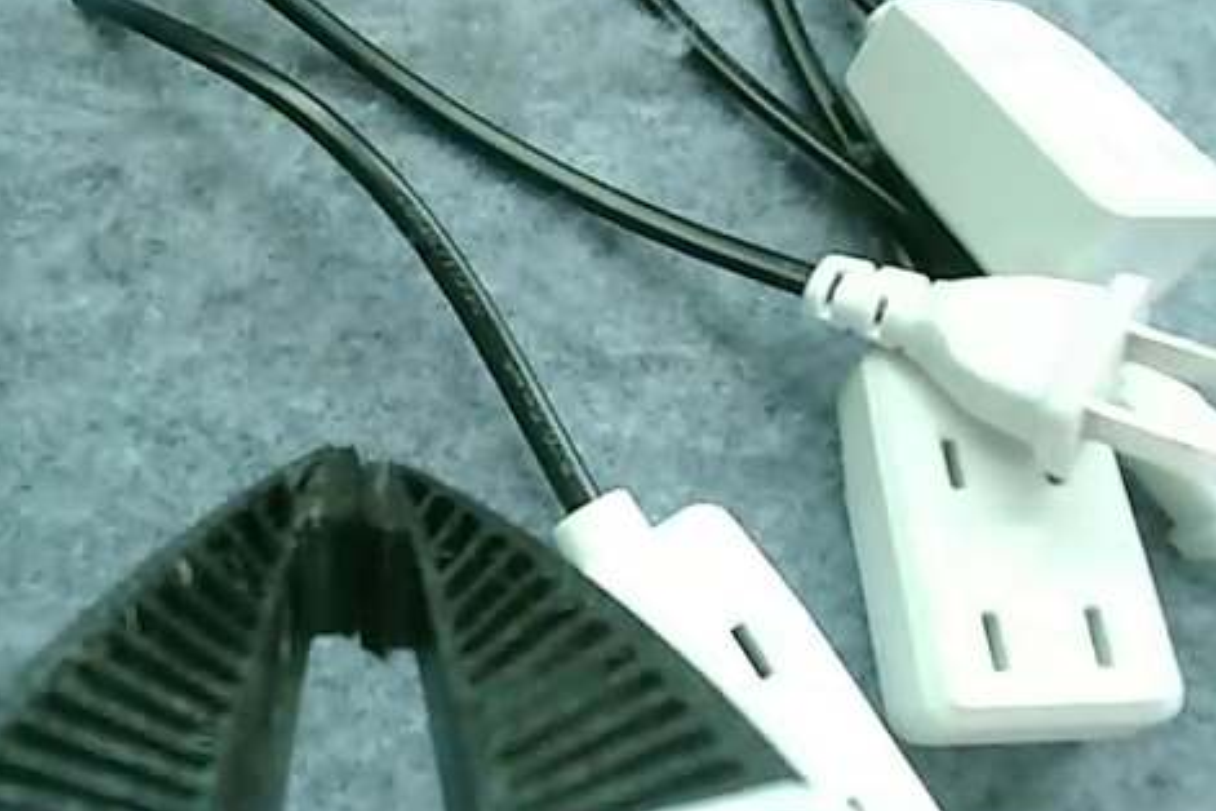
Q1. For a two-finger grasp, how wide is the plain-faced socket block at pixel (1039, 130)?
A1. 3.4 centimetres

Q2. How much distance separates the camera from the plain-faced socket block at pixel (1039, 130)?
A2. 15.5 centimetres

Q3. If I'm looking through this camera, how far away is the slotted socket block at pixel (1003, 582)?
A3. 14.4 centimetres

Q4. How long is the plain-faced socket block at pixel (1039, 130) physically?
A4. 6.0 centimetres

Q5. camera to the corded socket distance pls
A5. 14.4 centimetres

